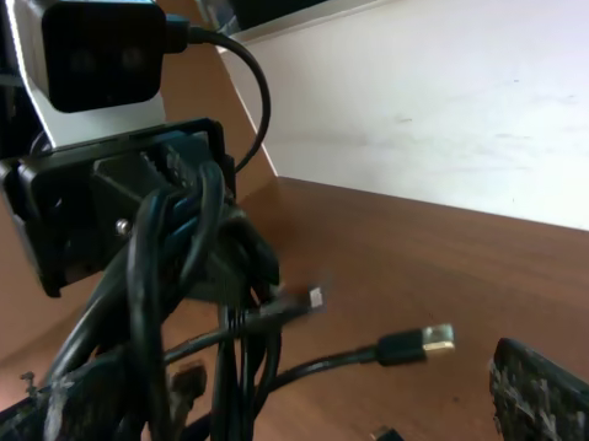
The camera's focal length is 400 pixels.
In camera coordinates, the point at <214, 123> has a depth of 21.6 cm.
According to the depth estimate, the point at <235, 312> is 14.8 cm from the camera.
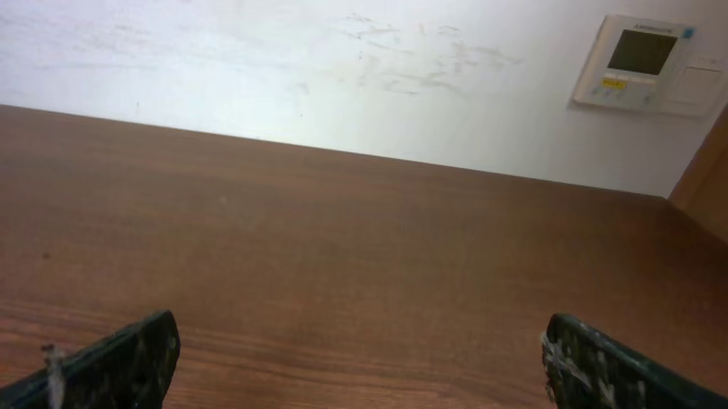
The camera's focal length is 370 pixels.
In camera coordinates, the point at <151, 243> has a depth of 36.2 cm.
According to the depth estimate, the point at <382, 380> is 27.1 cm from the camera.
